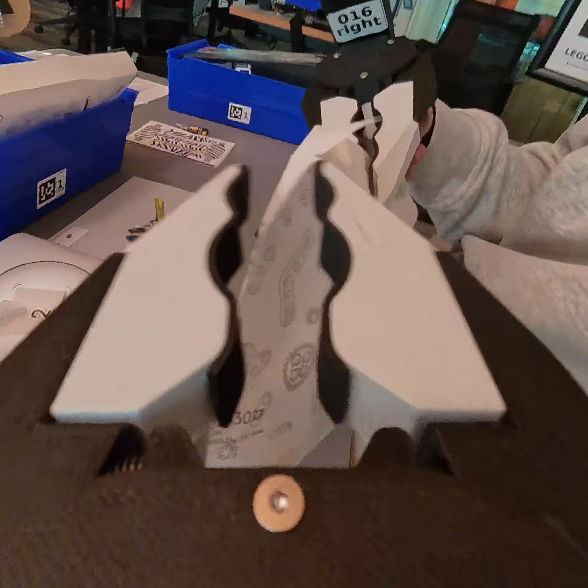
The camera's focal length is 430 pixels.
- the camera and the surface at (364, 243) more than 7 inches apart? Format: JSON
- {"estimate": false}
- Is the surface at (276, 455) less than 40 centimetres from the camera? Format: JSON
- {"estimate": true}
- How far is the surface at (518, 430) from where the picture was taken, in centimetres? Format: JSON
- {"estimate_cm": 6.7}
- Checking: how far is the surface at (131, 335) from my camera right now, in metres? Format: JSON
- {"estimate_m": 0.078}
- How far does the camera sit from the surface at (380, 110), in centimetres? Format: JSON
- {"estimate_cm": 25.2}
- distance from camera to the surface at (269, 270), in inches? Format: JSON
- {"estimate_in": 6.2}
